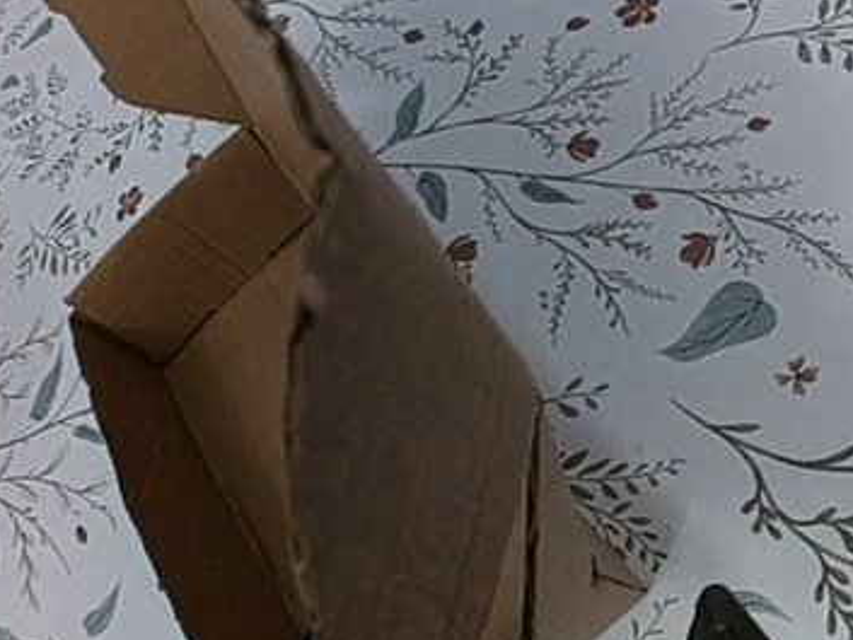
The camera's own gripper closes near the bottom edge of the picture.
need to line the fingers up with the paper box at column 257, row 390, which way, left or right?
left

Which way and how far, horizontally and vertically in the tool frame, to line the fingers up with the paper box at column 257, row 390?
left: 8.9 cm and down: 8.3 cm

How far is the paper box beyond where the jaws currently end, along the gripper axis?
approximately 15.4 cm

